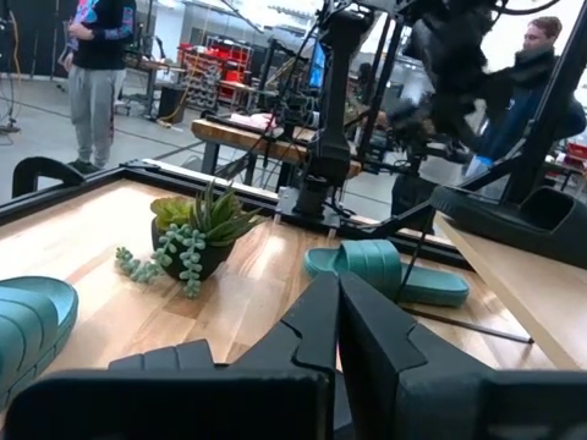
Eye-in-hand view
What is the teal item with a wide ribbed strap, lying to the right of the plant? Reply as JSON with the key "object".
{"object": "slide sandal"}
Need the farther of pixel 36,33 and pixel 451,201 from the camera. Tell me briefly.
I'd go with pixel 36,33.
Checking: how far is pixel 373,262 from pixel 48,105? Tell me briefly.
Looks like 6.04 metres.
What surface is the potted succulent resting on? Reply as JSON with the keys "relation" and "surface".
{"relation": "on", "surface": "wooden tabletop"}
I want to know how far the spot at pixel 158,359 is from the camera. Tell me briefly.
It's roughly 0.28 metres from the lens.
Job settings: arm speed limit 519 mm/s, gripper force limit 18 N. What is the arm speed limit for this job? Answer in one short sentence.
The arm speed limit is 519 mm/s.
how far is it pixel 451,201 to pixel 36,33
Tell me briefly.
They're about 5.57 metres apart.
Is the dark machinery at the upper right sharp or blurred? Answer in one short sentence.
The dark machinery at the upper right looks blurred.
